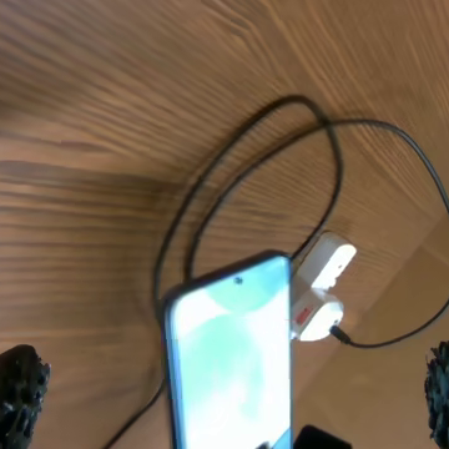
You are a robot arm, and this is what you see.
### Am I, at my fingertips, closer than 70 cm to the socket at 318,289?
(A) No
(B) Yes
(B)

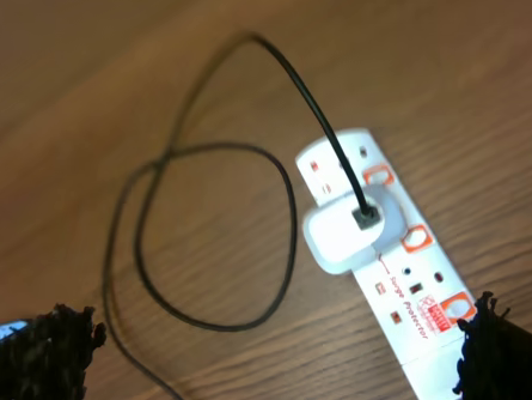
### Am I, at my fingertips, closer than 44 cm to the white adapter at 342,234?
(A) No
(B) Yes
(B)

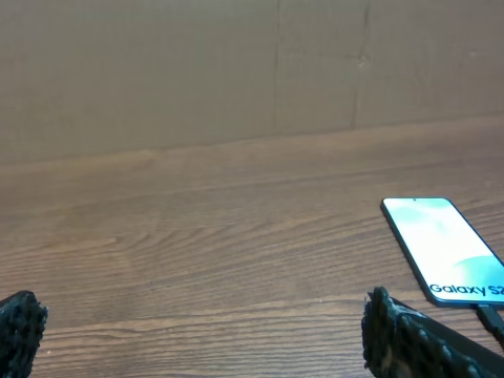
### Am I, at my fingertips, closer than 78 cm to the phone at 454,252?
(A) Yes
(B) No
(A)

